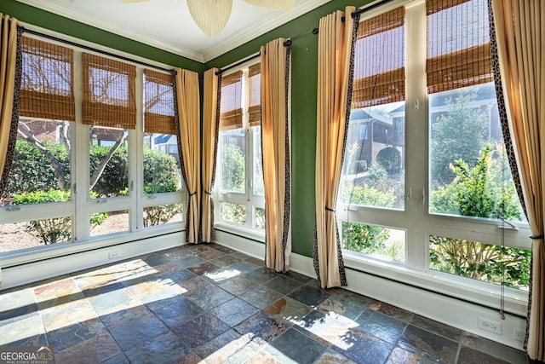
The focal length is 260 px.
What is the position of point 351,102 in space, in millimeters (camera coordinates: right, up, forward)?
(796, 800, 2619)

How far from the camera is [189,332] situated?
209cm

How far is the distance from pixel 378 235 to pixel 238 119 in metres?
2.56

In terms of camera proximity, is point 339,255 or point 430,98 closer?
point 430,98

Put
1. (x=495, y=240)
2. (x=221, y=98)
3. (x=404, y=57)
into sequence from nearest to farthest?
(x=495, y=240) < (x=404, y=57) < (x=221, y=98)

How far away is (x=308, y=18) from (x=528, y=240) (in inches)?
117

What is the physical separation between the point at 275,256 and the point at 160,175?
230 centimetres

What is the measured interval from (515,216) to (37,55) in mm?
4967

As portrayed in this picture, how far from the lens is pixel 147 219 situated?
4.09 m

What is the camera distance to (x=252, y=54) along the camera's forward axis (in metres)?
3.68

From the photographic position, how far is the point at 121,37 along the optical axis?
3.66 meters

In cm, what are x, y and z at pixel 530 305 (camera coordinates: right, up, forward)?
(176, -84, 177)

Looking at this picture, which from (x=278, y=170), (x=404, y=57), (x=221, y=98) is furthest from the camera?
(x=221, y=98)

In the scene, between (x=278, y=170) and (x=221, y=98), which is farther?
(x=221, y=98)

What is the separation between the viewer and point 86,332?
2.07m

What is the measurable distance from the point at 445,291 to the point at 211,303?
2.10 metres

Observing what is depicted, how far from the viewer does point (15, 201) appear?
296 centimetres

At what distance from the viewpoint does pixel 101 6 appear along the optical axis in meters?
3.10

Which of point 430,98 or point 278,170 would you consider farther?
point 278,170

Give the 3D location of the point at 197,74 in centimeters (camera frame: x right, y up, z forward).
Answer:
(-128, 183, 441)

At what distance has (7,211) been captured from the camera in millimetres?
2887

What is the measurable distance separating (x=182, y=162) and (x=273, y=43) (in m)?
2.31

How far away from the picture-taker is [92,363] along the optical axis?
1749 millimetres
